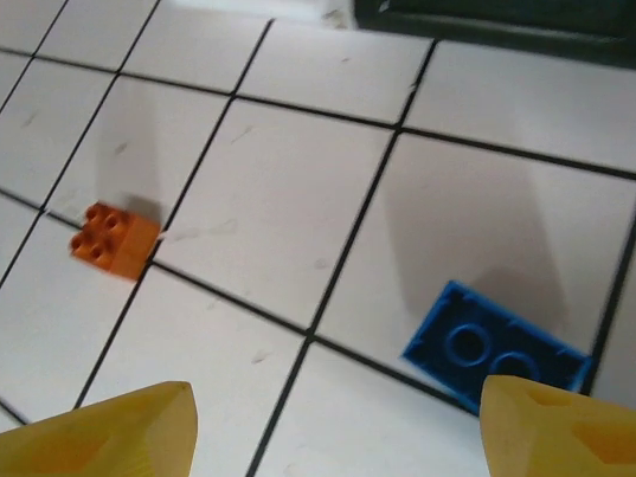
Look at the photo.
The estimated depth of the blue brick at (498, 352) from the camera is 14.8 cm.
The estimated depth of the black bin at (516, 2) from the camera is 16.5 cm.
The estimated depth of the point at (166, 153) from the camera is 26.3 cm.
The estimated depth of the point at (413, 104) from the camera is 21.3 cm.
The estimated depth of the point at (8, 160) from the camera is 31.9 cm.
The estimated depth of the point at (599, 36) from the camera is 15.5 cm.
